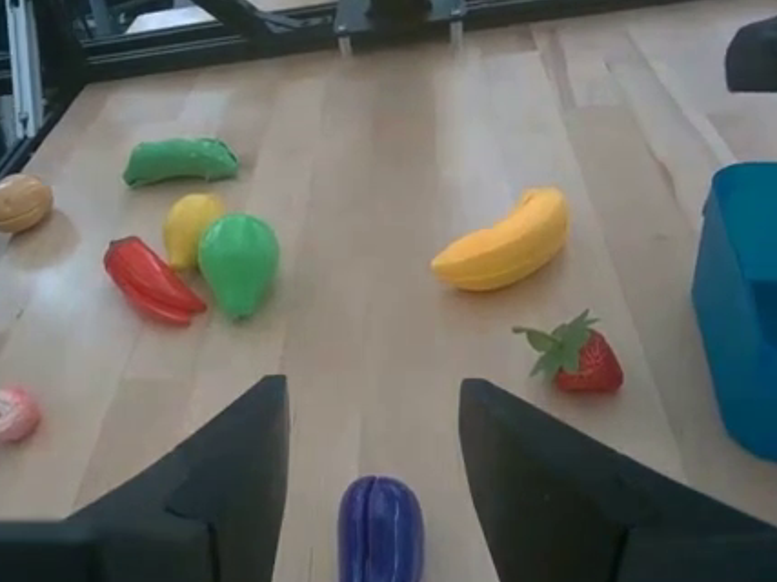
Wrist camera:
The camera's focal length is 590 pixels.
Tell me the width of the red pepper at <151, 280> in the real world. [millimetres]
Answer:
About 34 millimetres.
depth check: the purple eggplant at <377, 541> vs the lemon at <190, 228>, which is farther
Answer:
The lemon.
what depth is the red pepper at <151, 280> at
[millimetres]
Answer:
About 370 millimetres.
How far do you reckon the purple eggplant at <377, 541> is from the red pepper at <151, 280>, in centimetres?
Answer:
About 22.3 centimetres.
